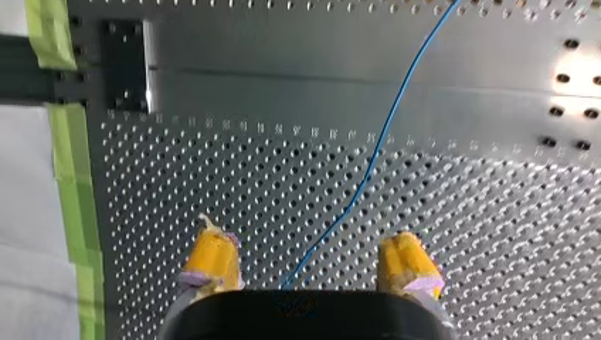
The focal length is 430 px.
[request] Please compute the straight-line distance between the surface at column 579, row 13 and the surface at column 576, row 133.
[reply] 107 mm.
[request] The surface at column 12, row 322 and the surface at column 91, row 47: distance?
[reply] 455 mm.
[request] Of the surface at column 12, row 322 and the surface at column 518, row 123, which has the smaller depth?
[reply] The surface at column 518, row 123.
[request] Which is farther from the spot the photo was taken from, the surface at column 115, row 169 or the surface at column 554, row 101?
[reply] The surface at column 115, row 169.
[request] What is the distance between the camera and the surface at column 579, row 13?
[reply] 371 mm.
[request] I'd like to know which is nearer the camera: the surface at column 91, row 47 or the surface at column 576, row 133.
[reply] The surface at column 576, row 133.
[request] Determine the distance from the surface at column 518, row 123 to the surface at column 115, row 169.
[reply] 446 mm.
